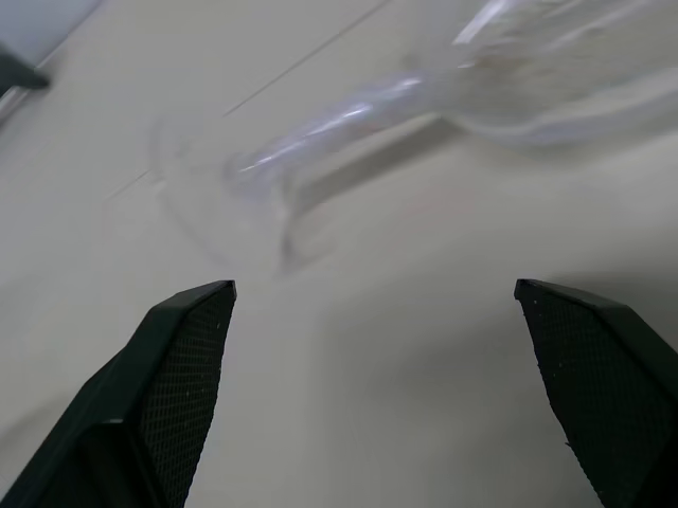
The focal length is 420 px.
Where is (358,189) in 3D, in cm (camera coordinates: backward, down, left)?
(-17.1, -2.7, -1.0)

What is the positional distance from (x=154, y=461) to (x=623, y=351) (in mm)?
73

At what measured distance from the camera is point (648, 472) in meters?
0.061

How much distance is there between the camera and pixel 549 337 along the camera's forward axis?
0.087m

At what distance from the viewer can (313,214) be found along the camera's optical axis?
181 mm

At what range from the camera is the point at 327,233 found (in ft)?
0.571

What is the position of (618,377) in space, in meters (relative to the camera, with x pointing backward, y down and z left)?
(-0.065, 0.019, -0.045)

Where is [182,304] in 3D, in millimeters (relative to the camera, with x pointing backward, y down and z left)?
(-77, 9, 28)

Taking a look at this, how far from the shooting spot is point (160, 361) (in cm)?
6.3

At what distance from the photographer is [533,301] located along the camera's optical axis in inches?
3.73

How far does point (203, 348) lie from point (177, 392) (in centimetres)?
1.4

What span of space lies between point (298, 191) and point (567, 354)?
133 mm

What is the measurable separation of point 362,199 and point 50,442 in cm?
13.2

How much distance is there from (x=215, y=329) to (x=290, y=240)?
0.099 m

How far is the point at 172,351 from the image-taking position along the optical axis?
66mm

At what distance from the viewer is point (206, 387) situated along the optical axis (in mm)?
81

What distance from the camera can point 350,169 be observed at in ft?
0.574

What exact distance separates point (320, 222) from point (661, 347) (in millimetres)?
129
